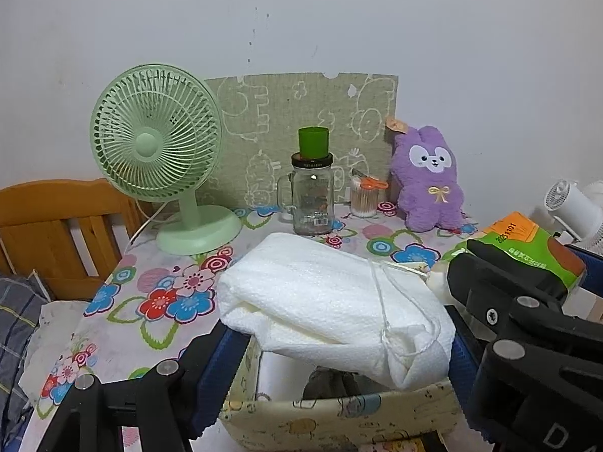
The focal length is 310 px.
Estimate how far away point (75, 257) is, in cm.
63.7
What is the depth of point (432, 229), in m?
0.588
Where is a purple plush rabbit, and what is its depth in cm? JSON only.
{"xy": [427, 180], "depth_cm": 56.8}
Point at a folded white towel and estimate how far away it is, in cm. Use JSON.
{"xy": [328, 300], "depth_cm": 9.6}
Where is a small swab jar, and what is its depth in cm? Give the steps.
Location: (365, 201)
Edges: (350, 190), (380, 202)
Size in the image = √((380 - 350)² + (202 - 190)²) = 32 px
Real size ≈ 6.6 cm
Depth = focal length · real size / size in the image = 310 · 6.6 / 32 = 63.9 cm
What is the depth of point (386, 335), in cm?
9.1
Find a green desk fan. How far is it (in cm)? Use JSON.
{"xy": [156, 145], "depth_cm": 36.5}
